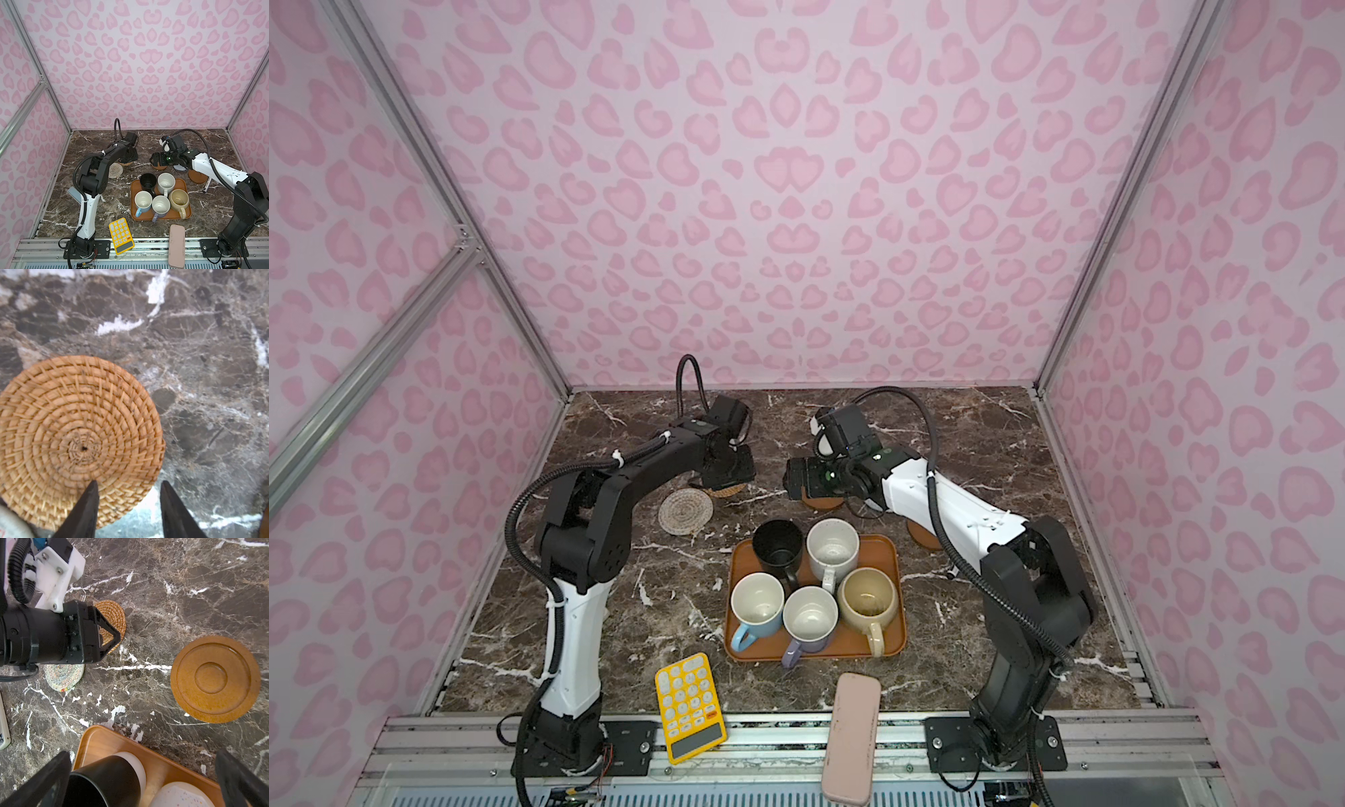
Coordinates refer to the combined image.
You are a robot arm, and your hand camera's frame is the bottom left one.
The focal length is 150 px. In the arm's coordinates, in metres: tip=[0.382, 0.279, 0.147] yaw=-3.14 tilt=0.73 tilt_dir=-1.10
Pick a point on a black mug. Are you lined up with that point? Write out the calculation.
Black mug: pixel (105, 780)
Going straight down, the gripper lands at: (177, 726)
Gap right in the image ≈ -0.061 m
Gap up in the image ≈ -0.041 m
Image right, in the arm's axes = (cos(yaw), sin(yaw)) = (cos(-3.14), sin(-3.14)) = (-1.000, -0.002)
Image up, in the arm's axes = (-sin(yaw), cos(yaw)) = (0.002, -1.000)
Move = gap right · image right + gap up · image up = -0.061 · (-1.000, -0.002) + (-0.041) · (0.002, -1.000) = (0.061, 0.041) m
New position = tip + move = (0.382, 0.279) + (0.061, 0.041) = (0.443, 0.320) m
Length of the move = √(0.061² + 0.041²) = 0.073 m
Lined up (within 0.02 m)? 0.073 ≥ 0.02, so no
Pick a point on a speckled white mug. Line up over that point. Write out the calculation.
Speckled white mug: pixel (182, 795)
Going straight down, the gripper lands at: (177, 726)
Gap right in the image ≈ 0.010 m
Gap up in the image ≈ -0.060 m
Image right, in the arm's axes = (cos(yaw), sin(yaw)) = (cos(-3.14), sin(-3.14)) = (-1.000, -0.002)
Image up, in the arm's axes = (-sin(yaw), cos(yaw)) = (0.002, -1.000)
Move = gap right · image right + gap up · image up = 0.010 · (-1.000, -0.002) + (-0.060) · (0.002, -1.000) = (-0.010, 0.060) m
New position = tip + move = (0.382, 0.279) + (-0.010, 0.060) = (0.372, 0.339) m
Length of the move = √((-0.010)² + 0.060²) = 0.061 m
Lined up already (within 0.02 m)? 0.061 ≥ 0.02, so no
